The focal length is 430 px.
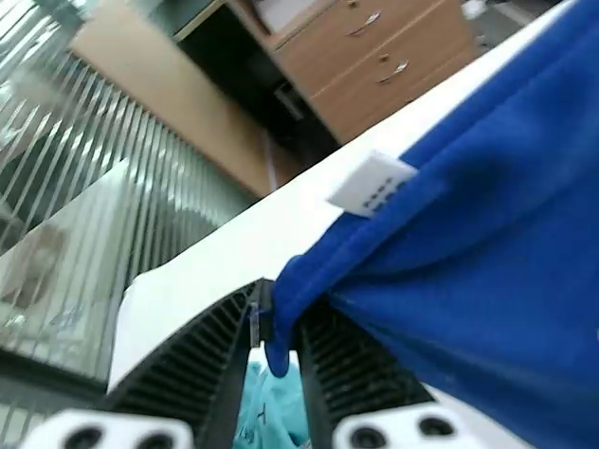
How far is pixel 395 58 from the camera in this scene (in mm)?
1577

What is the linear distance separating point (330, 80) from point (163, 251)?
3.182 ft

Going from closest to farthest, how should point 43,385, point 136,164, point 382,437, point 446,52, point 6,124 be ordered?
point 382,437
point 43,385
point 6,124
point 136,164
point 446,52

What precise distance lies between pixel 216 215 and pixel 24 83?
1.847ft

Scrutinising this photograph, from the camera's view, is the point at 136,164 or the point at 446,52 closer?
the point at 136,164

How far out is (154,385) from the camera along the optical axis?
0.280 feet

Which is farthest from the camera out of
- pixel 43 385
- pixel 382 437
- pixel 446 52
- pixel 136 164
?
pixel 446 52

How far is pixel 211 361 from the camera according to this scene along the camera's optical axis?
0.308ft

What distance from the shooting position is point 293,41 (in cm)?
149.8

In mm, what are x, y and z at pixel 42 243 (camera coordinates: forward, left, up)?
(769, 461, -35)

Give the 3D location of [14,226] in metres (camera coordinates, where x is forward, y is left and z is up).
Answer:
(0.746, 0.495, -0.004)

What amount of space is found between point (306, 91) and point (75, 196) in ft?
3.273

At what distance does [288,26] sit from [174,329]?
1.248m

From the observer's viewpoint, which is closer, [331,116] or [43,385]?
[43,385]

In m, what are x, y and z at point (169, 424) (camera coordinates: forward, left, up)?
(0.072, 0.022, -0.033)

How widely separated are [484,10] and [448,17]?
15.00 inches

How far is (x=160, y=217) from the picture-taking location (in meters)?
1.058

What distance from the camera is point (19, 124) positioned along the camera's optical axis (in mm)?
889

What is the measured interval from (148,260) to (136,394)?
904 millimetres

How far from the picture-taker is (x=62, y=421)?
72 mm

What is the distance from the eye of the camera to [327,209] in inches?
21.84

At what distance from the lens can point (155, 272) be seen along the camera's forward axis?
2.330 ft

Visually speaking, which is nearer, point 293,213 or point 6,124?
point 293,213
